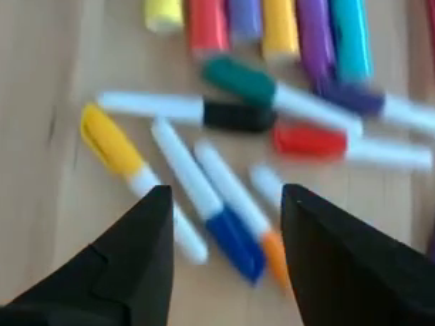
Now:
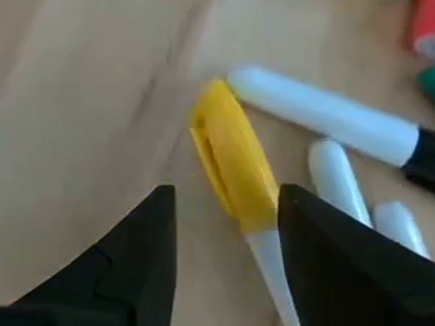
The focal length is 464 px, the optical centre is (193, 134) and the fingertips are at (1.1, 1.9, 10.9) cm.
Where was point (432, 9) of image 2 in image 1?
[196, 35]
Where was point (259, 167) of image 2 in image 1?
[127, 146]
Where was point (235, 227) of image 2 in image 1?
[120, 181]
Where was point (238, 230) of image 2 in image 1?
[123, 182]
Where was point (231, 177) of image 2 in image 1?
[113, 155]
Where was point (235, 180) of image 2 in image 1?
[116, 156]
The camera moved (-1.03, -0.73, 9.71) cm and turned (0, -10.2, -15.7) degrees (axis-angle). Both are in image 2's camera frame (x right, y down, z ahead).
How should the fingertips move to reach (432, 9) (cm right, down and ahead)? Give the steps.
In image 1: (196, 35)
Lens distortion: small
Without the rotation = (196, 35) rotated by (0, 10.2, 15.7) degrees = (306, 49)
Disparity in x = 306 - 432 = -126 px
Pixels from centre = 306 - 193 = 113 px
Depth = (focal length * move right - pixels from centre * move ahead) / disparity = (464 * (-1.03) - 113 * 9.71) / (-126) = (-477.92 - 1097.23) / (-126) = -1575.15 / (-126) = 12.5 cm
Right of the camera = (x - centre x) * depth / focal length = (432 - 193) * 12.5 / 464 = 6.4 cm
Down from the camera = (y - centre y) * depth / focal length = (9 - 134) * 12.5 / 464 = -3.4 cm
Offset = (right, down, depth) - fingertips = (6.4, -3.4, 12.5) - (1.1, 1.9, 10.9) = (5.3, -5.3, 1.6) cm
Between the fingers? no
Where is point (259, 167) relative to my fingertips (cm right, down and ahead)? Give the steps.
In image 1: (127, 146)
Lens distortion: small
Without the rotation = (127, 146) rotated by (0, 10.2, 15.7) degrees = (208, 139)
Disparity in x = 208 - 259 = -51 px
Pixels from centre = 208 - 193 = 15 px
Depth = (focal length * move right - pixels from centre * move ahead) / disparity = (464 * (-1.03) - 15 * 9.71) / (-51) = (-477.92 - 145.65) / (-51) = -623.57 / (-51) = 12.2 cm
Right of the camera = (x - centre x) * depth / focal length = (259 - 193) * 12.2 / 464 = 1.7 cm
Down from the camera = (y - centre y) * depth / focal length = (167 - 134) * 12.2 / 464 = 0.9 cm
Offset = (right, down, depth) - fingertips = (1.7, 0.9, 12.2) - (1.1, 1.9, 10.9) = (0.6, -1.0, 1.3) cm
Between the fingers? no
